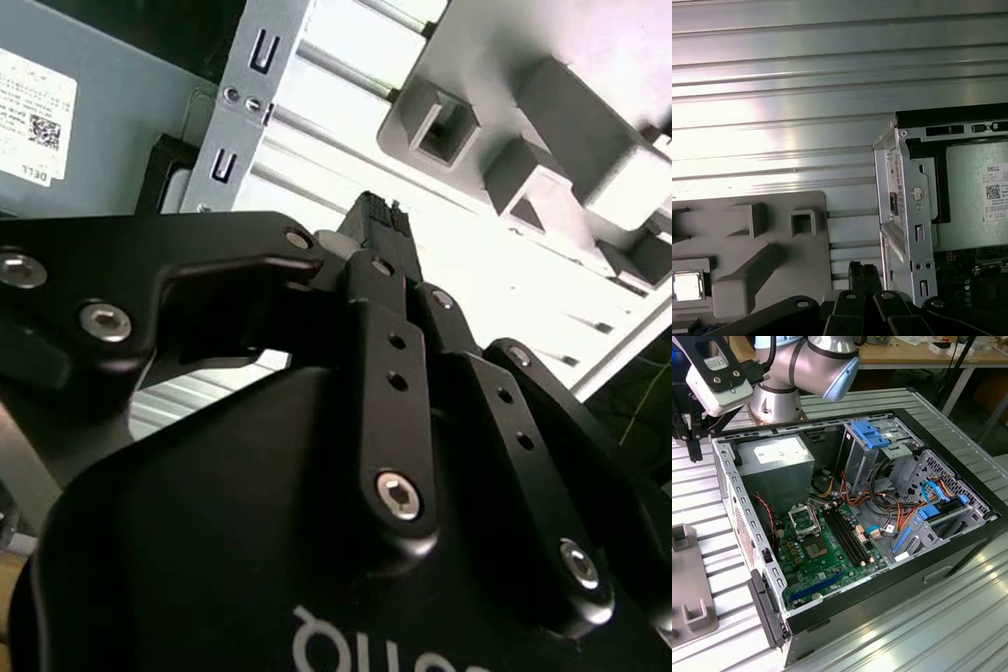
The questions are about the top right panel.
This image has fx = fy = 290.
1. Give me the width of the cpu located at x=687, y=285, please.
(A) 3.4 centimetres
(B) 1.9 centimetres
A
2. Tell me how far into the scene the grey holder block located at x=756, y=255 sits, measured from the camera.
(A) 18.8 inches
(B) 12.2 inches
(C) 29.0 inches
B
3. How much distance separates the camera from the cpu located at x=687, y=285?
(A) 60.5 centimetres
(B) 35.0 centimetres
B
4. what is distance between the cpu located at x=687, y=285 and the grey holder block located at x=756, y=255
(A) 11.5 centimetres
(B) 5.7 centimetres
A
